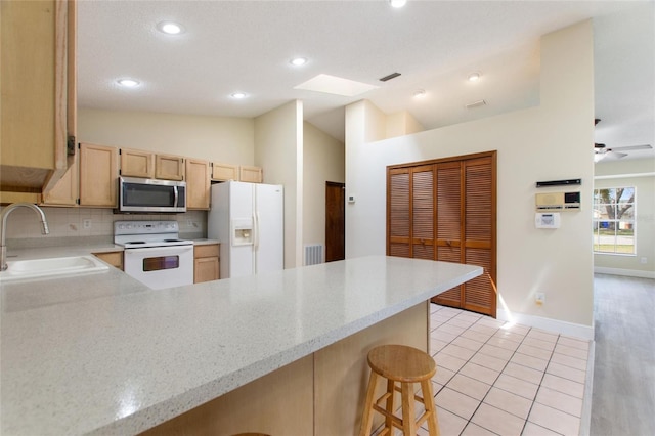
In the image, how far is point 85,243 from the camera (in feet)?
11.6

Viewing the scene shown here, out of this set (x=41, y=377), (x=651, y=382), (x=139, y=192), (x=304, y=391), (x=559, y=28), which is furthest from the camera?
(x=139, y=192)

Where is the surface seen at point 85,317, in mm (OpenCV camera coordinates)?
(-762, 314, 950)

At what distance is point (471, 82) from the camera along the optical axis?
411 centimetres

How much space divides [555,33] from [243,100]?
3625 mm

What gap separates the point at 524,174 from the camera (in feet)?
10.8

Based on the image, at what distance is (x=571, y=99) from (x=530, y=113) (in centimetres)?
35

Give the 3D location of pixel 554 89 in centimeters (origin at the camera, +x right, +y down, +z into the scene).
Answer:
(232, -131, 308)

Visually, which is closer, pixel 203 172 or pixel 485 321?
pixel 485 321

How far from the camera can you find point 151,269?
133 inches

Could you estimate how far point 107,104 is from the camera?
3.61m

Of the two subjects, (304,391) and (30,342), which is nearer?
(30,342)

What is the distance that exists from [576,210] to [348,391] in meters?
2.96

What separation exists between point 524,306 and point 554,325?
304mm

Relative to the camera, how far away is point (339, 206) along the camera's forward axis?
20.5 feet

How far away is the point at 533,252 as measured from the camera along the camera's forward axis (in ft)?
10.7

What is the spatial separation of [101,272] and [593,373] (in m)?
3.61

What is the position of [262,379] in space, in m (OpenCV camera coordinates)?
(-0.22, 0.55, 1.04)

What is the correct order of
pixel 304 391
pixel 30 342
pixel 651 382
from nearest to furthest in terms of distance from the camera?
1. pixel 30 342
2. pixel 304 391
3. pixel 651 382

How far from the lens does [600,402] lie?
2031mm

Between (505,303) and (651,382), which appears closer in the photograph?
(651,382)

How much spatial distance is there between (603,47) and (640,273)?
18.9 ft

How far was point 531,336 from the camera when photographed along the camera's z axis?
9.97 feet
